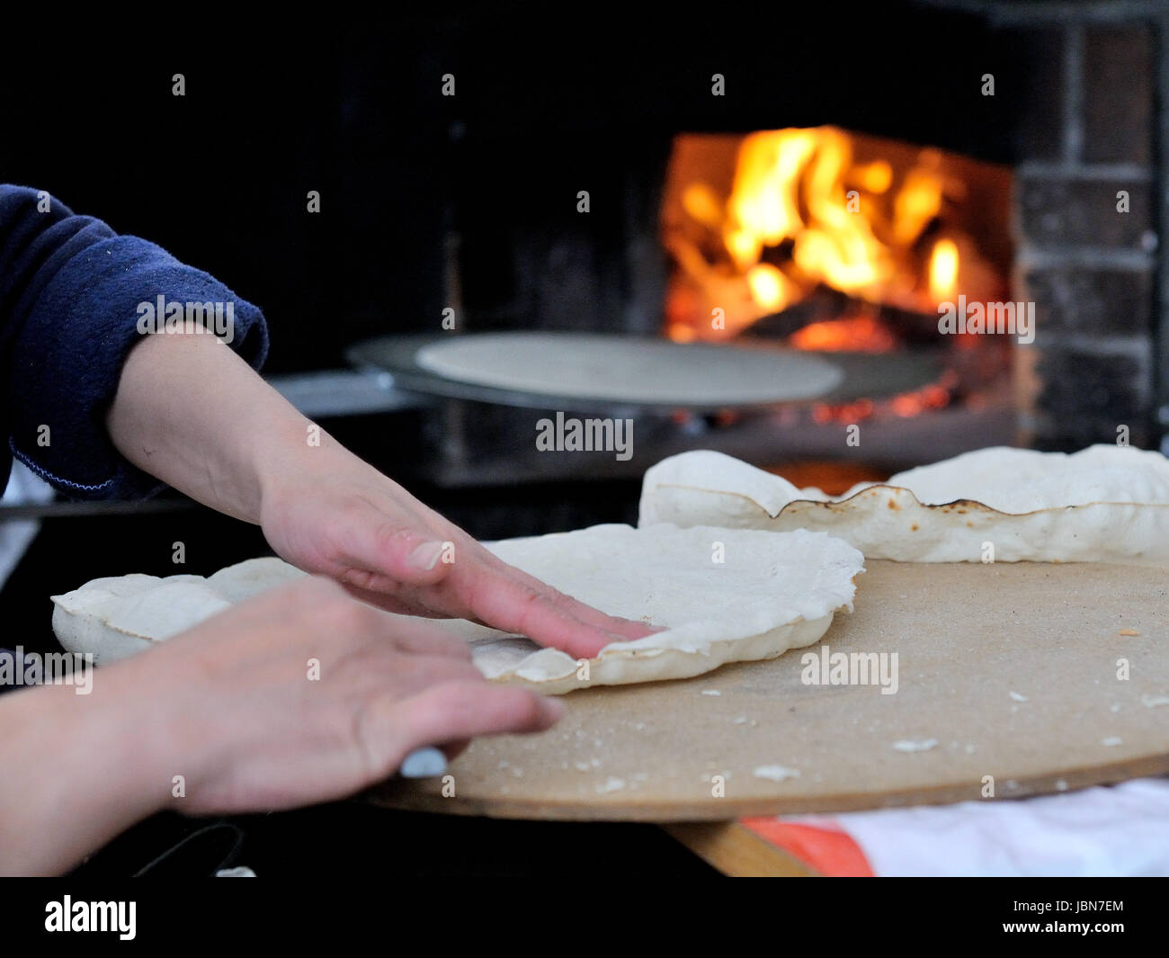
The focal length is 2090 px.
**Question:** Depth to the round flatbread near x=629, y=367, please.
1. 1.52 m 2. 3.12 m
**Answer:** 1.

